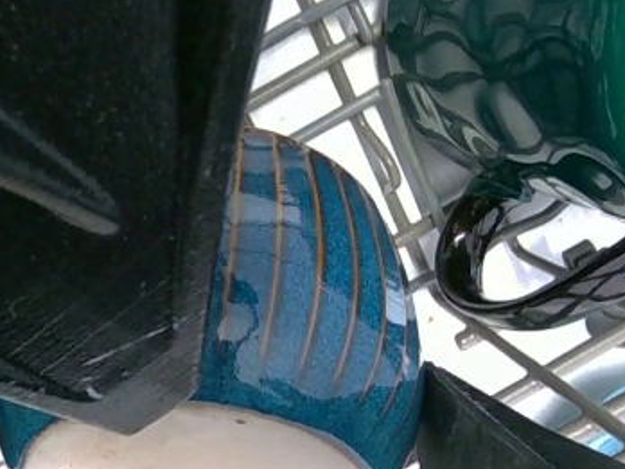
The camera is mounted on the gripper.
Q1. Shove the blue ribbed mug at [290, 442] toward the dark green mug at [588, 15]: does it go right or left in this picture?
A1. right

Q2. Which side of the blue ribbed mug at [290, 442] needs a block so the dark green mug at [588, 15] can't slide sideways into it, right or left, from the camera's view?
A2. right

